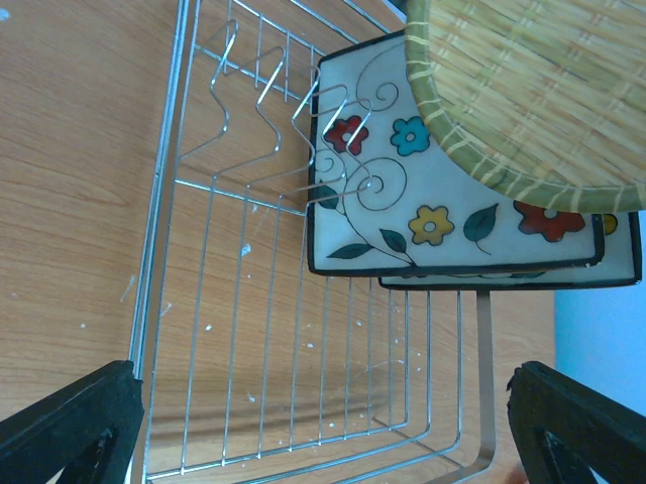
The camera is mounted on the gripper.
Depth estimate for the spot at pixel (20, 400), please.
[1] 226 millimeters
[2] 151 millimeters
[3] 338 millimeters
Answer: 1
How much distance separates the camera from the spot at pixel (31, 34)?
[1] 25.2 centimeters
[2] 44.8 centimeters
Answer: 1
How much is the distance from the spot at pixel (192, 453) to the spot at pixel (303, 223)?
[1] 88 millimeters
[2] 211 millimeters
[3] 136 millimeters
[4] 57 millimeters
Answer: 2
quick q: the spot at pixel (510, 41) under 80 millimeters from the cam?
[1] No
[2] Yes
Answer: 1
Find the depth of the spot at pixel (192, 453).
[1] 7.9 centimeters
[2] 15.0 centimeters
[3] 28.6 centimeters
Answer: 3
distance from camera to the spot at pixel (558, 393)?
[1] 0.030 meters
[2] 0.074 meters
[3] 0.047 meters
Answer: 2
